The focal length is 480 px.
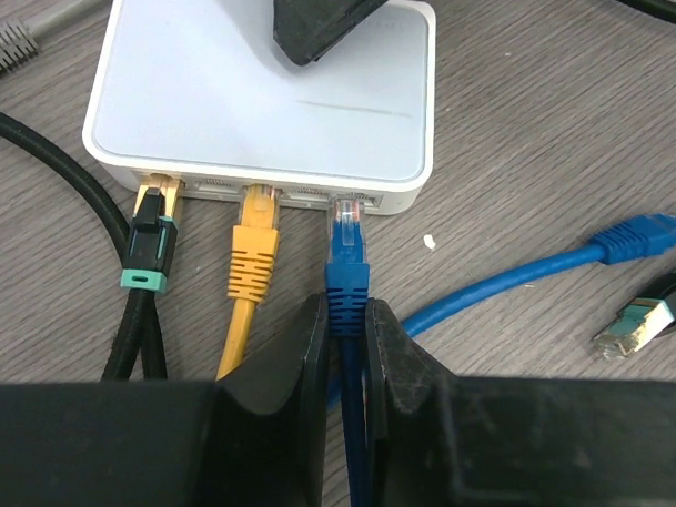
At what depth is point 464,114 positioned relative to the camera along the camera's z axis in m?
0.176

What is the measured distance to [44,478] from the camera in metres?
0.031

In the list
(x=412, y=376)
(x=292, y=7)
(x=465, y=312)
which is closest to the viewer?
(x=412, y=376)

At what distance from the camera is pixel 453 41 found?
7.16 inches

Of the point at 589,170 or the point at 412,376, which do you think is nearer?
the point at 412,376

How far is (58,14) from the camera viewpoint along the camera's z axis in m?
0.173

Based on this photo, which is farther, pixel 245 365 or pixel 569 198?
pixel 569 198

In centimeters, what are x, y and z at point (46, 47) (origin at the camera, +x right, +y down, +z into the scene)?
(-10.4, -7.3, 17.2)

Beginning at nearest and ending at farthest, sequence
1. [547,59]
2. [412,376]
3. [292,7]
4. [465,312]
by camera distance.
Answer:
[412,376] → [292,7] → [465,312] → [547,59]

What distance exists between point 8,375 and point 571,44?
0.229 meters

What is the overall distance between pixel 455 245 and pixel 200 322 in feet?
0.291

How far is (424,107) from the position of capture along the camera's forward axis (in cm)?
14.8

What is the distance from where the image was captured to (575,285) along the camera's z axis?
16.4 cm

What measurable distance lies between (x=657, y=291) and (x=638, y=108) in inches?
2.88

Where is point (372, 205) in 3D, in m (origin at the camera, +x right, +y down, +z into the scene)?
(0.011, -0.015, 0.154)

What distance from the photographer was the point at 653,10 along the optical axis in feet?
0.589

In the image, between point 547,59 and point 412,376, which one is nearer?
point 412,376

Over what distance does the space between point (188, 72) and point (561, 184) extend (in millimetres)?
133

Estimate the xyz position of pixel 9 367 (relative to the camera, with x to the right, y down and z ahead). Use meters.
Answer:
(-0.100, 0.035, 0.148)

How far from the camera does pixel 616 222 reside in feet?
0.557

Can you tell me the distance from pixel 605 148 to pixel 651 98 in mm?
31

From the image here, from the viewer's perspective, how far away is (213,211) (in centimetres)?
16.2

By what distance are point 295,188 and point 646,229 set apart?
0.121m
